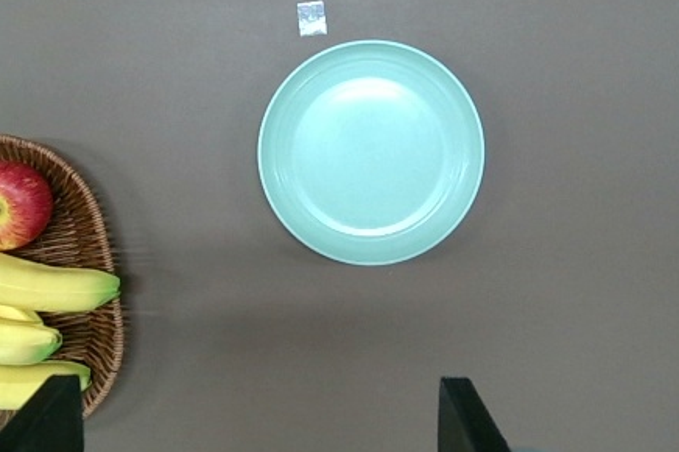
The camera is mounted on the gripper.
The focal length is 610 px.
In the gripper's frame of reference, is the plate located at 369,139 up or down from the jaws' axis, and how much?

up: 4.8 cm

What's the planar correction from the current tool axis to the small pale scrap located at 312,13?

right: 2.0 cm, up: 16.1 cm

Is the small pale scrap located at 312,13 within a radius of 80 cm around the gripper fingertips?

yes

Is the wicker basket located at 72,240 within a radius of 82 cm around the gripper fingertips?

yes

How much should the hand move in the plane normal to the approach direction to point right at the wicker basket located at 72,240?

left: 19.8 cm, down: 4.4 cm

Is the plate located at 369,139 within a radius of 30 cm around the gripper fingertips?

no

